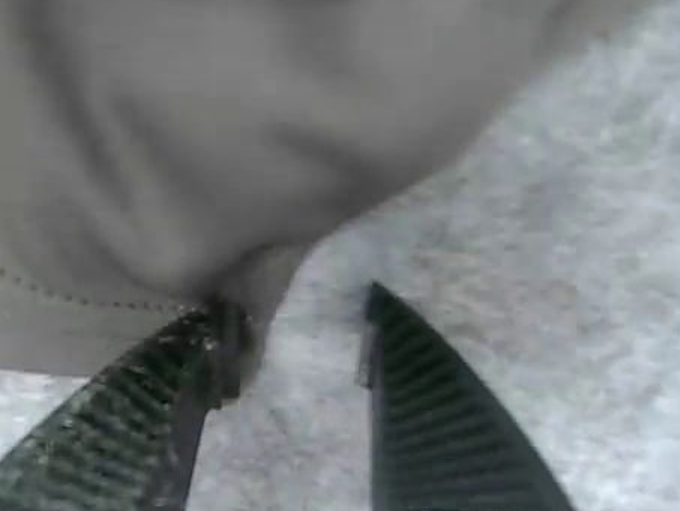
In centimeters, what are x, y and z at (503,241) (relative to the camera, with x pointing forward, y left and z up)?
(11.1, -2.6, 0.2)

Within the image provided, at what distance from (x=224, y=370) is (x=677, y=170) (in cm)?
7.9

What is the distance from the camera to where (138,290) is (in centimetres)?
12.2

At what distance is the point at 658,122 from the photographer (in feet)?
0.335

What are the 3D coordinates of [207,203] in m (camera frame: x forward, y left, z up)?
(0.112, 0.022, 0.009)

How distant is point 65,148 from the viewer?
0.350ft

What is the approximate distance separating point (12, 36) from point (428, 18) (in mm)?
62

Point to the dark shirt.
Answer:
(183, 107)

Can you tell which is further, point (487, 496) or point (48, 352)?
point (48, 352)

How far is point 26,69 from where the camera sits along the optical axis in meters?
0.101

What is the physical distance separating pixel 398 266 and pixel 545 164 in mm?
27

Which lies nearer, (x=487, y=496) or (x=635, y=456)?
(x=487, y=496)

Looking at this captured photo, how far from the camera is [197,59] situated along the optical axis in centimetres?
10.0

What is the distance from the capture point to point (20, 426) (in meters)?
0.128

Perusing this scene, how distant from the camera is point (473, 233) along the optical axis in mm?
109

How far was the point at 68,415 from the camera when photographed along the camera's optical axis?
9.6 cm

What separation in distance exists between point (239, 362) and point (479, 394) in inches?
1.62
